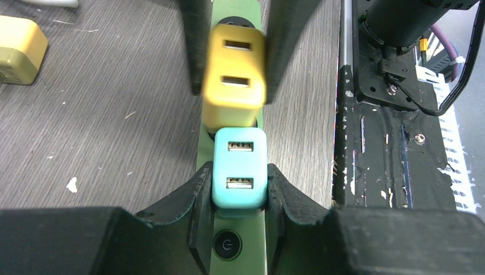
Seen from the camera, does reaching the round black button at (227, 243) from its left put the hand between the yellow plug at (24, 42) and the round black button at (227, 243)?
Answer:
Yes.
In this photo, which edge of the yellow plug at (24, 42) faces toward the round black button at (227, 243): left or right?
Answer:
Right.
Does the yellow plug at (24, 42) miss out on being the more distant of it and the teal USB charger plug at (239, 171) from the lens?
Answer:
No.
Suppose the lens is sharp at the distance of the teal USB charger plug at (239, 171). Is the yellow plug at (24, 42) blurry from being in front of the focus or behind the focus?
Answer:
Behind the focus.
